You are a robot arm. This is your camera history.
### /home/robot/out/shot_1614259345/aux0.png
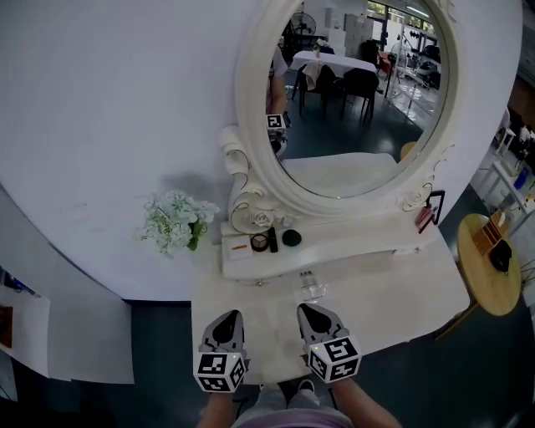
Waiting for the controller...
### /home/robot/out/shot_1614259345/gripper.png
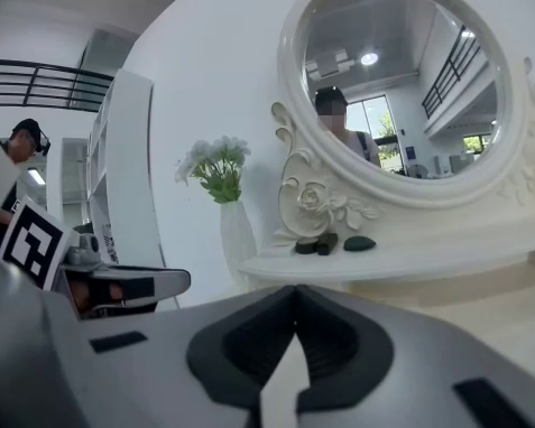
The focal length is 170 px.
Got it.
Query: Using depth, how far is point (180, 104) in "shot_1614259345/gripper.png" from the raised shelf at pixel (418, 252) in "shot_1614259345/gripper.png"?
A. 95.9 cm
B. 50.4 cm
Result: A.
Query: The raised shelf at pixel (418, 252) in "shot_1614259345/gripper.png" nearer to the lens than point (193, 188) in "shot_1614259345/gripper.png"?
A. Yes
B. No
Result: A.
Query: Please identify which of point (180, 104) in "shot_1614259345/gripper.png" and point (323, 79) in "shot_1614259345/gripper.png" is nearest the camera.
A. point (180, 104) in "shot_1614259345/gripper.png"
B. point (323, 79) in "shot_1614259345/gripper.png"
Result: B.
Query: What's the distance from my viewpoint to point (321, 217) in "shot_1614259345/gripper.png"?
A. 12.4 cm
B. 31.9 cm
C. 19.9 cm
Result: B.
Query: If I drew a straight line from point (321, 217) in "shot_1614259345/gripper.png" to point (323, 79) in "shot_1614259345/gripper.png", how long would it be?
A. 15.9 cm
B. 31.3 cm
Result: B.
